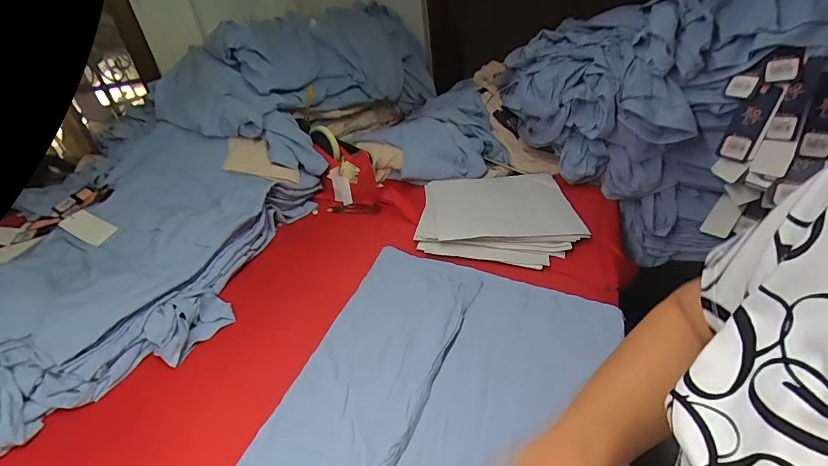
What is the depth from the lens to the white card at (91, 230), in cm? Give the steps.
Edges: (58, 224), (117, 229)
Real span across the view ≈ 10.7 cm
Span in pixels = √((117 − 58)² + (229 − 224)²) = 59 px
Focal length ≈ 400 px
Depth = focal length × real span ÷ span in pixels = 400 × 10.7 ÷ 59 = 72.5 cm
